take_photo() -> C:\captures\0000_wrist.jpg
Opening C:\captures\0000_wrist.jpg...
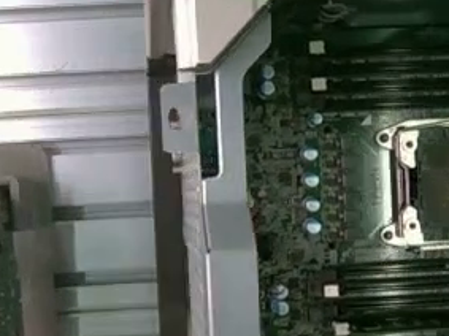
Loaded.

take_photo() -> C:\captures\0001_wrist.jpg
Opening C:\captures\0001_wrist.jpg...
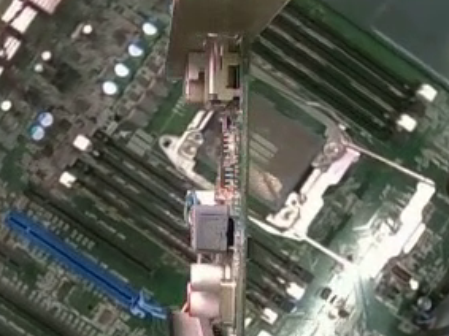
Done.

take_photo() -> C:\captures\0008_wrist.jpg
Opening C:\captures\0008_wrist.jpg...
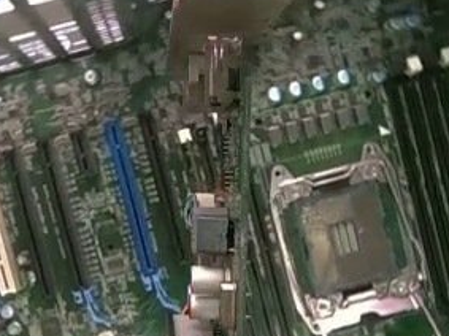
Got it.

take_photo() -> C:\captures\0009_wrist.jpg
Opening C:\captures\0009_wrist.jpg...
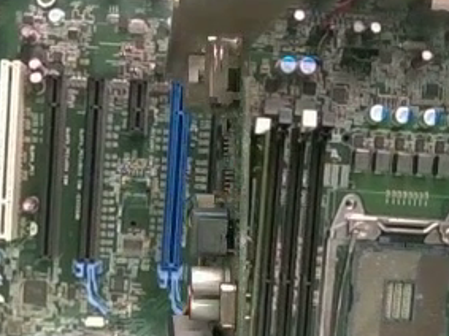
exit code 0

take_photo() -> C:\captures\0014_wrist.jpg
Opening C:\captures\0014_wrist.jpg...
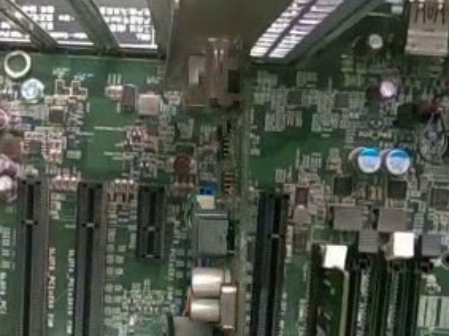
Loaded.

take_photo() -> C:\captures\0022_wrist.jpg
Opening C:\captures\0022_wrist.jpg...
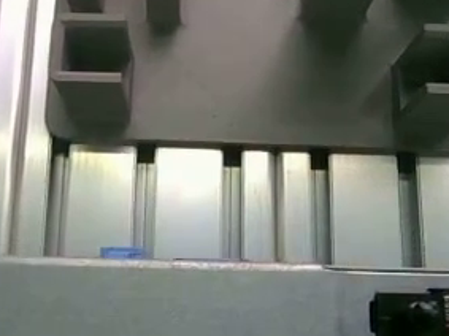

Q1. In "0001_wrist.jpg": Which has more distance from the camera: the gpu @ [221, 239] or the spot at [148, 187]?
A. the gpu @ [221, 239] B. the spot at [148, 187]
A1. B

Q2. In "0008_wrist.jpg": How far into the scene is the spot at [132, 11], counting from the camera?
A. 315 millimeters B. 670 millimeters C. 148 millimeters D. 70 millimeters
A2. A

